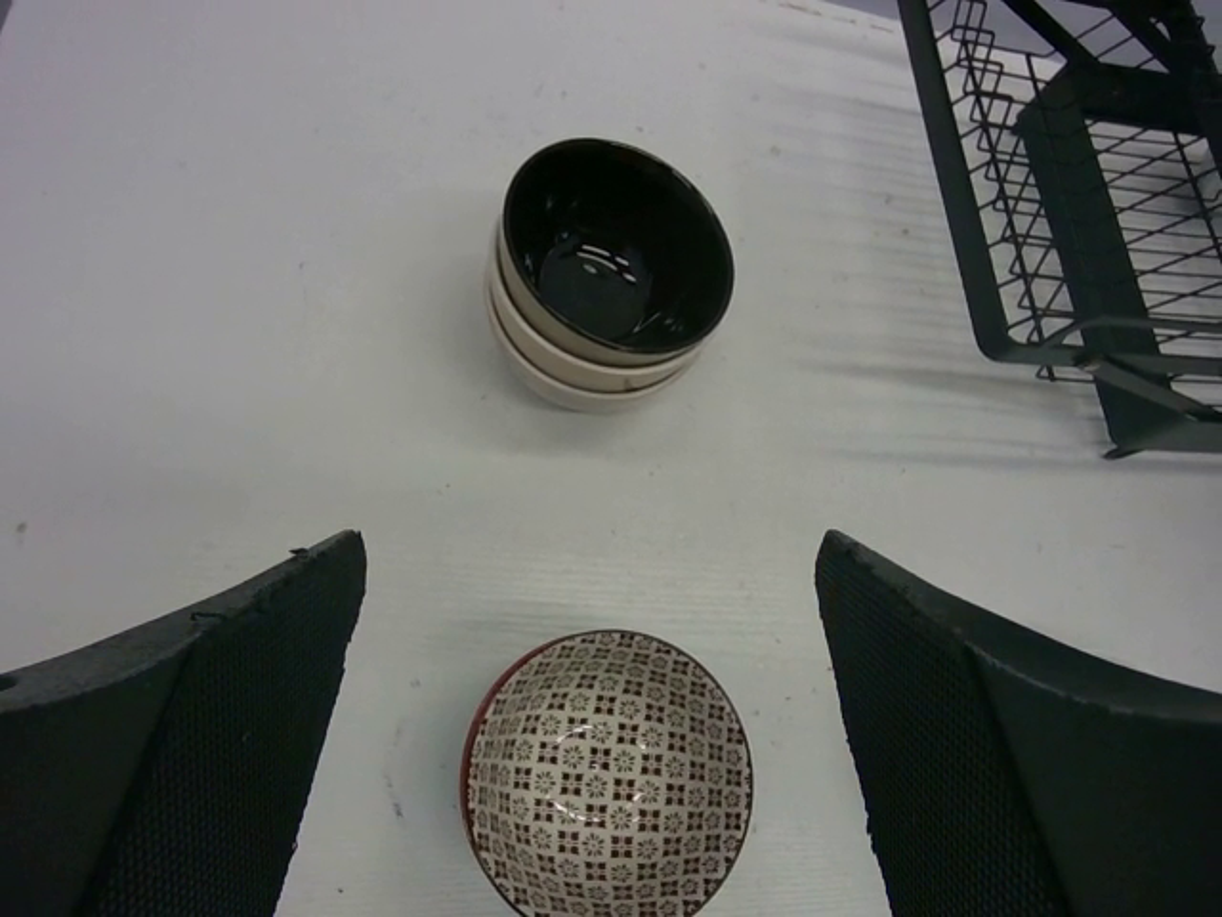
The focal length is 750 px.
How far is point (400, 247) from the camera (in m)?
0.428
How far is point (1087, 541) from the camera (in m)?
0.486
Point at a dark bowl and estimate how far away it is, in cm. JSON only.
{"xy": [617, 249], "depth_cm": 38.6}
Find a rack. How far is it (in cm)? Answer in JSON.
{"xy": [1075, 138], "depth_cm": 52.0}
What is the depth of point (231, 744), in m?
0.100
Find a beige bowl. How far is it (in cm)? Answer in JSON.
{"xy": [566, 396], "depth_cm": 36.7}
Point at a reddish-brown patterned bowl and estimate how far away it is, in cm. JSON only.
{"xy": [604, 759], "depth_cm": 34.3}
